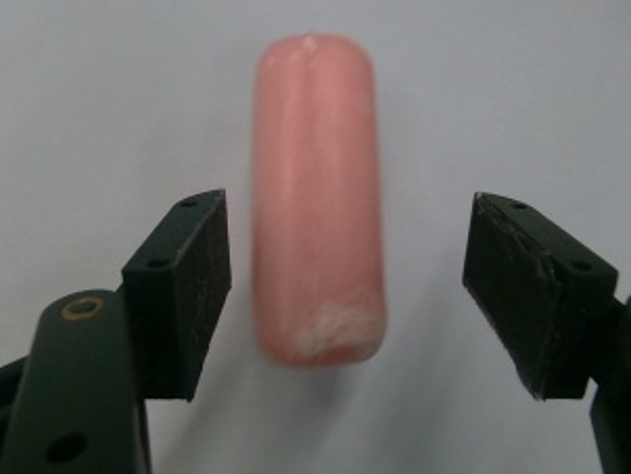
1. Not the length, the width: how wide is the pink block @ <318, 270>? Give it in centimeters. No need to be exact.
About 3 cm, judging by the image.
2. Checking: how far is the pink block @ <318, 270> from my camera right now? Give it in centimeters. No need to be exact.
The pink block @ <318, 270> sits about 9 cm away.
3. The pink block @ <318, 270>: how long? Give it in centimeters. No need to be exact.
That's around 7 cm.
